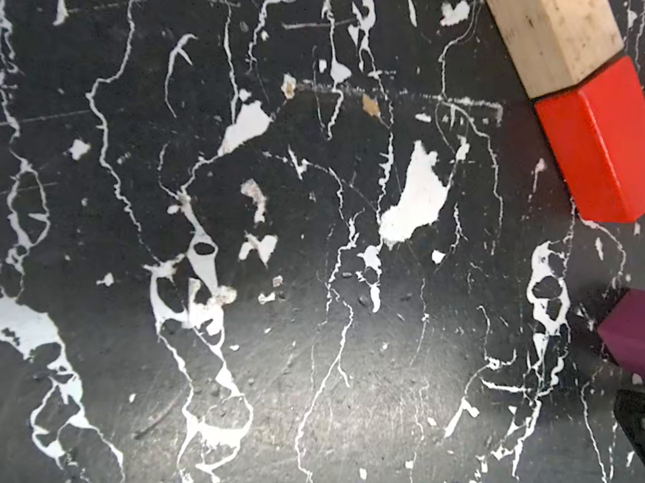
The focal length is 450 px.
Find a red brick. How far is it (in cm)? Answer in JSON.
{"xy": [596, 120], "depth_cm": 18.2}
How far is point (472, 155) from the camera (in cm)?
19.8
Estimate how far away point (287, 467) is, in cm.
18.5
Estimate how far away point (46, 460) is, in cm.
15.7
